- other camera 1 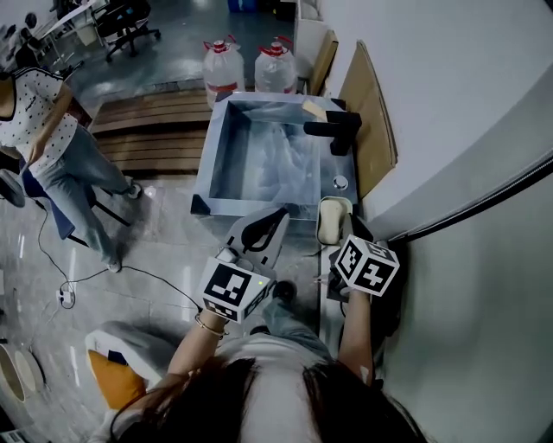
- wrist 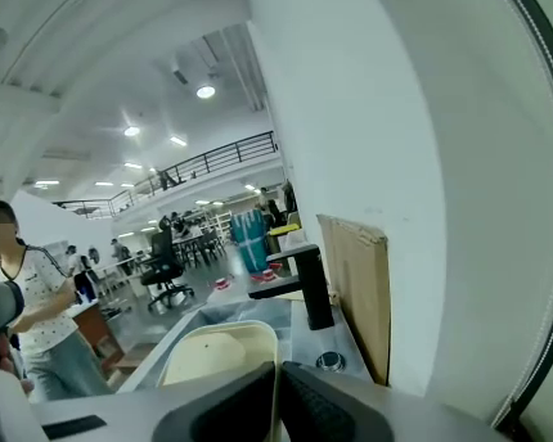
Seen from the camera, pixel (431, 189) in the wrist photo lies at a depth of 4.3 inches.
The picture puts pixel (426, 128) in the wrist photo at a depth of 4.0 inches.
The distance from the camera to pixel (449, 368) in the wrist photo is 4.0 inches.
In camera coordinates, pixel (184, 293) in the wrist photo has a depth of 105.7 inches.
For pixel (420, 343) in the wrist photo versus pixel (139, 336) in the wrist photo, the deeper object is pixel (139, 336) in the wrist photo.
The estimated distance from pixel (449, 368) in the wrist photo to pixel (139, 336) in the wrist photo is 106.0 inches.
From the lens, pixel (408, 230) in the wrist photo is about 5.9 inches away.
